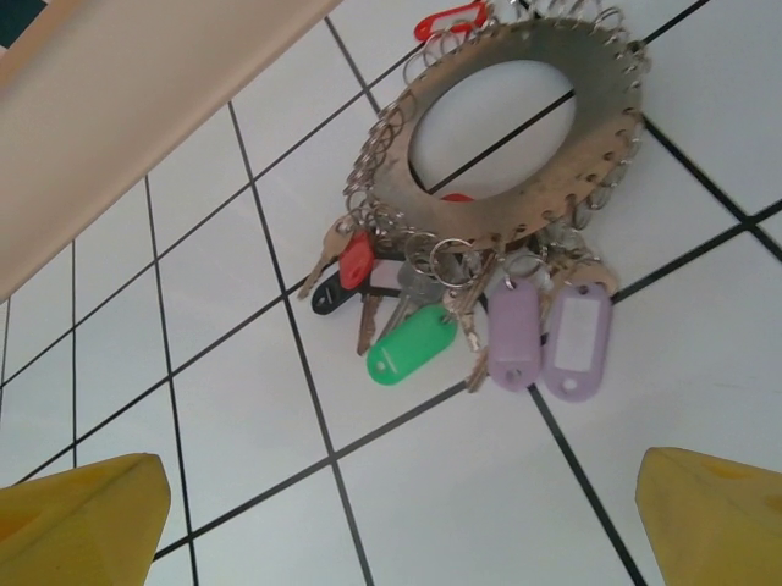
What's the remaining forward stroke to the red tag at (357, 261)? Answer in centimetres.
15.8 centimetres
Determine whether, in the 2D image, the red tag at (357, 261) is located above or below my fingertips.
above
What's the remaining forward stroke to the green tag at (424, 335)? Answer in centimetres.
12.5 centimetres
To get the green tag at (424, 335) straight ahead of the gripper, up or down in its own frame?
down
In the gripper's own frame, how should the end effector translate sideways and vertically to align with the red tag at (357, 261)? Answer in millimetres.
left 19 millimetres; down 20 millimetres
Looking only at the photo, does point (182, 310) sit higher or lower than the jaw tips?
higher
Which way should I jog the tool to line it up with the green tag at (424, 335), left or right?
right
